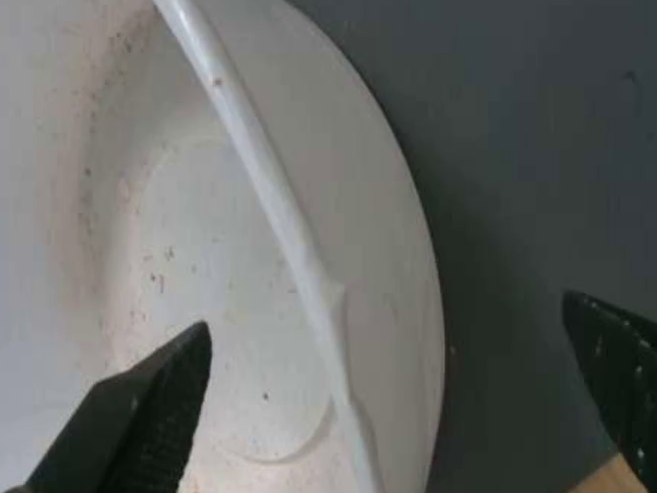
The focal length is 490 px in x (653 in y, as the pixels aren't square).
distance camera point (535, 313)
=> 17.6 cm
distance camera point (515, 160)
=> 17.2 cm
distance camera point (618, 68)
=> 15.0 cm
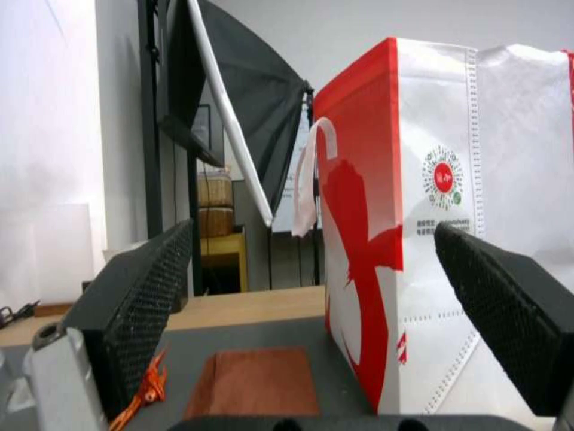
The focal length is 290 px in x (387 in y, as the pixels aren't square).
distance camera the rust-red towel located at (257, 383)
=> 40.4 cm
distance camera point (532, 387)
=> 8.1 cm
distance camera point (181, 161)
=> 139.4 cm
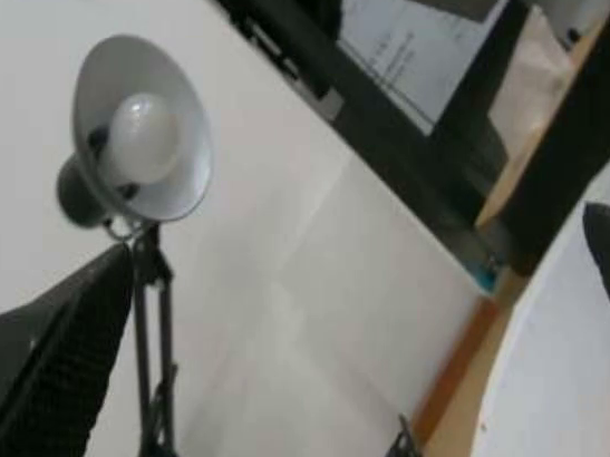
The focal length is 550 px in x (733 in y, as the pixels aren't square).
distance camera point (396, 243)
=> 80.3 cm
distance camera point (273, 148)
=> 80.6 cm
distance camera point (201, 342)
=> 80.3 cm
